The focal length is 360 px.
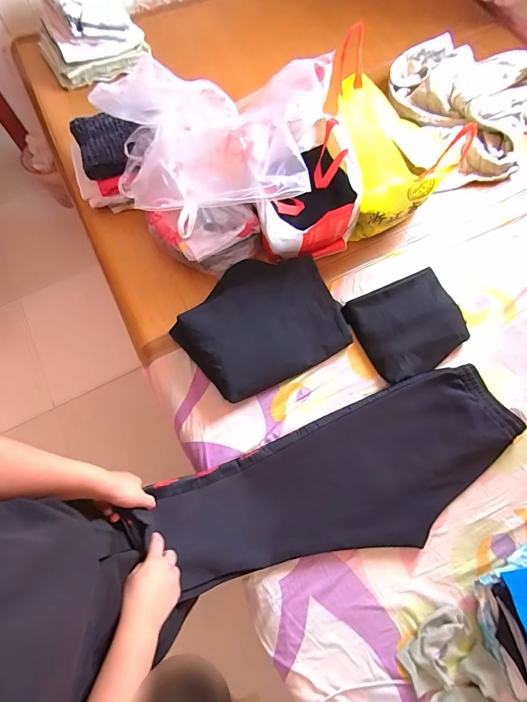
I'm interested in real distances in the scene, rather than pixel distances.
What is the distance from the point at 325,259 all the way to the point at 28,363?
4.718 ft

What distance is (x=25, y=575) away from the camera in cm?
35.3

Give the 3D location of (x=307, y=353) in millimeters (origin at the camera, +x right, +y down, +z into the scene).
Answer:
(112, 6, 930)

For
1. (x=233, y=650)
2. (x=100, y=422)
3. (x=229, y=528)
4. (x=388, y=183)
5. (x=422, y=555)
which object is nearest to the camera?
(x=229, y=528)

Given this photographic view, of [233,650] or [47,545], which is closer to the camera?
[47,545]

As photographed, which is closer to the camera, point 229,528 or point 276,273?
point 229,528

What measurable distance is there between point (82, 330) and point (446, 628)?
5.601 feet

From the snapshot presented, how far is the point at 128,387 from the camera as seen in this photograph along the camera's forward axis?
1.564 m

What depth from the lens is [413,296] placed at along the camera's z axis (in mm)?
982

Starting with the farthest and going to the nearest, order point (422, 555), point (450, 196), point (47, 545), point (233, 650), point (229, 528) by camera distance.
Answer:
point (233, 650), point (450, 196), point (422, 555), point (229, 528), point (47, 545)

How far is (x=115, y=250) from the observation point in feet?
3.706

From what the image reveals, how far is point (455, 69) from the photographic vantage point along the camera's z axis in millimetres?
1276

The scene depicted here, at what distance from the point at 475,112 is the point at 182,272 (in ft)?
3.445

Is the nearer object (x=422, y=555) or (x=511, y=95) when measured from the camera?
(x=422, y=555)

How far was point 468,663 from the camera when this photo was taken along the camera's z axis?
72.1 centimetres

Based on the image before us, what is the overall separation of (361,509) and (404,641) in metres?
0.264

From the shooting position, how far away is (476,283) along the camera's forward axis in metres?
1.065

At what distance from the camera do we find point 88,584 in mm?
381

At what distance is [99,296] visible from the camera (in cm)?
170.7

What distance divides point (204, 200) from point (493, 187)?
3.073 ft

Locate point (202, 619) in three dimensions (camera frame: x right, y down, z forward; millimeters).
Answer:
(-229, 1006, 1364)

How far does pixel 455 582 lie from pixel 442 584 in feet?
0.103

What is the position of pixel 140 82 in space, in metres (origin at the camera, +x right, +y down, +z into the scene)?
(-0.280, -0.612, 0.832)
